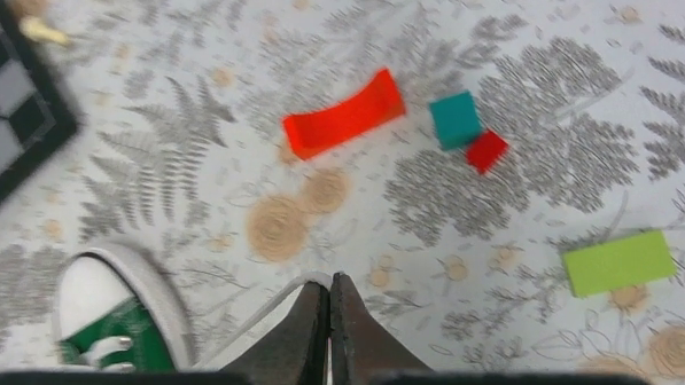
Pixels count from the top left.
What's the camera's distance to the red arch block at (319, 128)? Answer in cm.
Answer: 32.3
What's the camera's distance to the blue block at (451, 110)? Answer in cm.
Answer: 28.7
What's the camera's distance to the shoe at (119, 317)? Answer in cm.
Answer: 31.4
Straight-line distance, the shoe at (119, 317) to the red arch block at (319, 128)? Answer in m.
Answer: 0.176
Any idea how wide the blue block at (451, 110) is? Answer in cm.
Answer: 2.4
